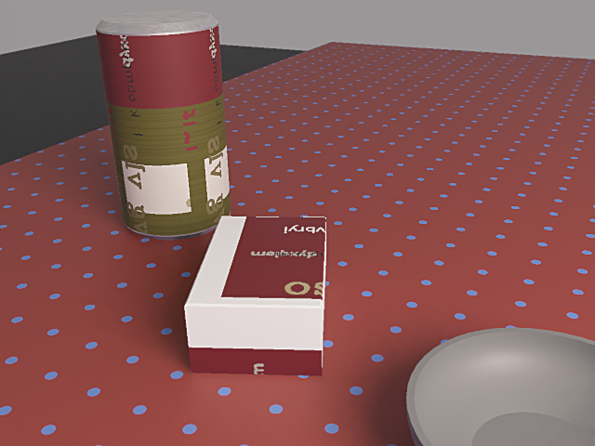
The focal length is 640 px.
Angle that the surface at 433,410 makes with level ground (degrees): 40
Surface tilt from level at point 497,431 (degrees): 0
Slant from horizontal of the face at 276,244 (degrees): 0
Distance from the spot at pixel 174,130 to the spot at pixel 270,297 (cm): 13
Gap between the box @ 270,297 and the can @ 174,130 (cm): 5
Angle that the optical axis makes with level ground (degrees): 25
